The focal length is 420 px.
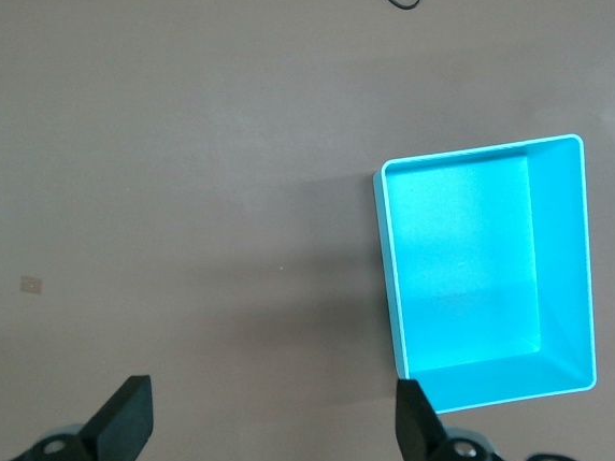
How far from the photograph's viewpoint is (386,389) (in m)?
0.61

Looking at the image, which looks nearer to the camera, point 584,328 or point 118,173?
point 584,328

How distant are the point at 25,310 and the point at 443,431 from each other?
0.65 meters

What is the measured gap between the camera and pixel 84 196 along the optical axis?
0.57 m

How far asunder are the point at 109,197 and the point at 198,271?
0.16 m

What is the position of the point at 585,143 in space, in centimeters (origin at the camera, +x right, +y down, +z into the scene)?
(39.7, -12.4, 59.3)

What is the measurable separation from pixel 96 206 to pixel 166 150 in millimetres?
125

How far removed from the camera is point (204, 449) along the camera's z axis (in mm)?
611

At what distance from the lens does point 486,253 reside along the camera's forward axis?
0.60m

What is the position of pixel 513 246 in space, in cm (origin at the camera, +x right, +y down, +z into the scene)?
(29.8, 2.3, 60.0)

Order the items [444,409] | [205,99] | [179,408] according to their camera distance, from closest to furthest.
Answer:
[444,409] → [205,99] → [179,408]

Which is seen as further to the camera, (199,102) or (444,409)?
(199,102)

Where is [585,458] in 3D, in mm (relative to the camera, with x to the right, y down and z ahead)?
(431, 353, 634)

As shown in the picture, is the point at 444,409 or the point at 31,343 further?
the point at 31,343

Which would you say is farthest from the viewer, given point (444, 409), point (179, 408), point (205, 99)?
point (179, 408)

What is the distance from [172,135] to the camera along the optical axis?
0.57 meters

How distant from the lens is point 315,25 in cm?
56.5

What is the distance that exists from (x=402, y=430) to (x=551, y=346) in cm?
55.3

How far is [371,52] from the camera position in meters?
0.57

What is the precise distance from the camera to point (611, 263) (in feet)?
2.00

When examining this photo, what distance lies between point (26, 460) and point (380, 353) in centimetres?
55.1

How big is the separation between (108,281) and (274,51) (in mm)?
395

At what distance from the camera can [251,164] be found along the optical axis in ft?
1.90
